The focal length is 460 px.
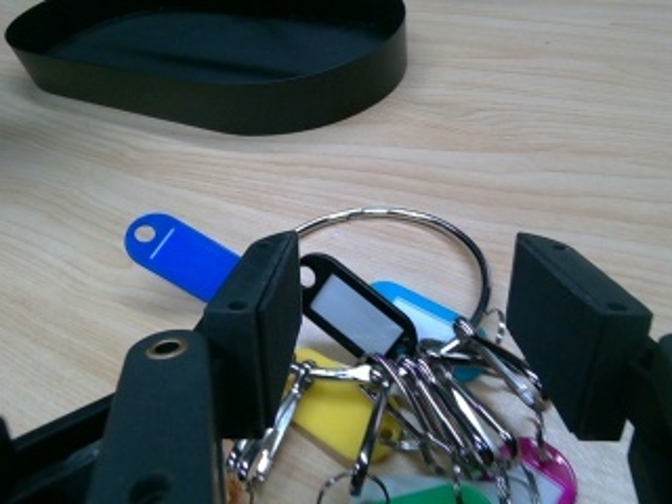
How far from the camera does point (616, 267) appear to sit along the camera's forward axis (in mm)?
158

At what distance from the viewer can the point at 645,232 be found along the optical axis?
0.550ft

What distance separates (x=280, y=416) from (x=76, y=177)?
0.183 m

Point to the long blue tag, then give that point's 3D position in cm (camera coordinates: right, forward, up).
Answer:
(181, 255), at (-5.4, 16.5, -0.1)

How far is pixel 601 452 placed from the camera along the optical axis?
4.63 inches

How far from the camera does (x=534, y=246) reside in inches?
3.64

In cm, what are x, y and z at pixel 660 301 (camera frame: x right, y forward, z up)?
(11.0, 14.6, -1.7)

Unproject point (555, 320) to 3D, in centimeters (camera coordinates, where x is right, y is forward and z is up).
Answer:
(4.1, 8.2, -1.3)

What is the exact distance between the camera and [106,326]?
0.172 m

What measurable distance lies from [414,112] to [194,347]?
20.7cm

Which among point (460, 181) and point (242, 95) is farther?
point (242, 95)

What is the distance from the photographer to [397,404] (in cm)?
12.8

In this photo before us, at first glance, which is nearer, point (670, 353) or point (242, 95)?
point (670, 353)

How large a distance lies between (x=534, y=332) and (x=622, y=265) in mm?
95

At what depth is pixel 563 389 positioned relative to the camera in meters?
0.080

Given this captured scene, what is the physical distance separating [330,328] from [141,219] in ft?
0.264

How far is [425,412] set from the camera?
0.396ft

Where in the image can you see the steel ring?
(402, 217)

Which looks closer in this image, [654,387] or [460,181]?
[654,387]

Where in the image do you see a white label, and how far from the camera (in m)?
(351,311), 0.141 m
